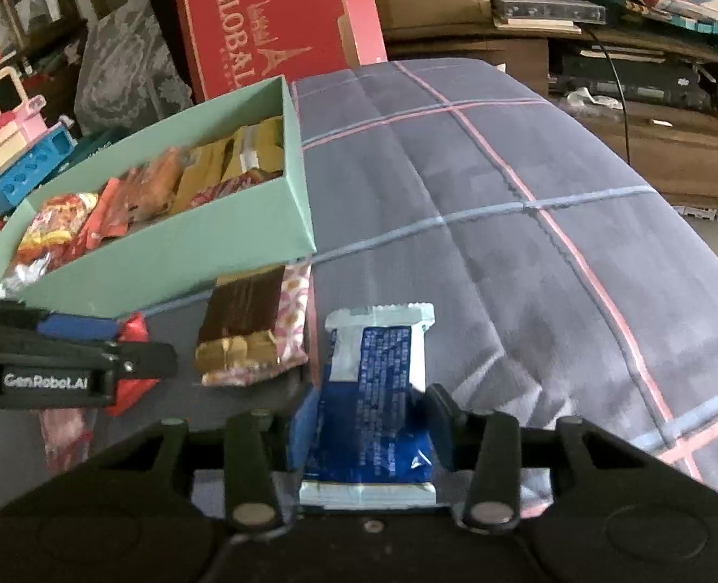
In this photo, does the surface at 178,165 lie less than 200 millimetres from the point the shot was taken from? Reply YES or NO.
NO.
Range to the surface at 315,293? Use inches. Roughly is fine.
9 inches.
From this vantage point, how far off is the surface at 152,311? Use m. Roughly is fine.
0.25 metres.
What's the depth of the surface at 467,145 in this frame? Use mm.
307 millimetres.
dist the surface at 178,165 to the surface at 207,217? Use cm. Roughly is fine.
19 centimetres.
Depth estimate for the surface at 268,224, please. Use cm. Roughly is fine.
23 centimetres.
